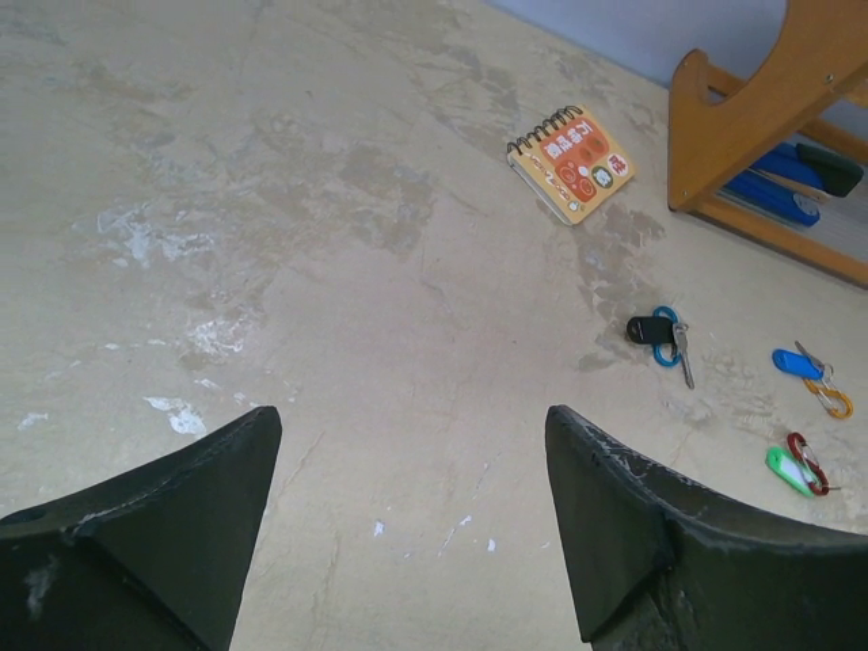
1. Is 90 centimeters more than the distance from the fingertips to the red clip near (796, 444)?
Yep.
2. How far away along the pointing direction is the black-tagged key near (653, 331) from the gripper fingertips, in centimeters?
19.1
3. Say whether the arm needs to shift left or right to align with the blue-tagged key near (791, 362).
right
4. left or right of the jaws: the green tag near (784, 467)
right
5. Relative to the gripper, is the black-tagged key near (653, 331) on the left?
Nope.
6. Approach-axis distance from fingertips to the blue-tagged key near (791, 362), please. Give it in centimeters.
20.0
